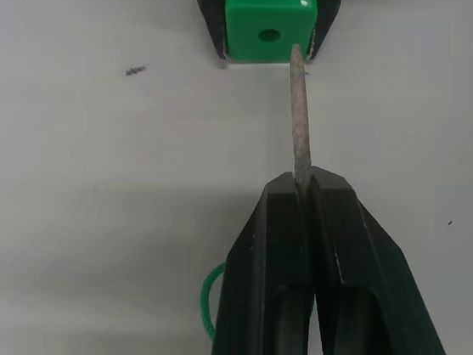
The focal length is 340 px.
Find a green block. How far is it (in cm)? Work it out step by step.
Position in the image: (270, 8)
Edge pixels: (226, 4), (316, 4)
Size in the image = 316 - 226 = 90 px
Actual size ≈ 2.7 cm
Depth = focal length * actual size / size in the image = 340 * 2.7 / 90 = 10.2 cm
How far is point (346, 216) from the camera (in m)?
0.07
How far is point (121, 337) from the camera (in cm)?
8.6
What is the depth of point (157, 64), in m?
0.12
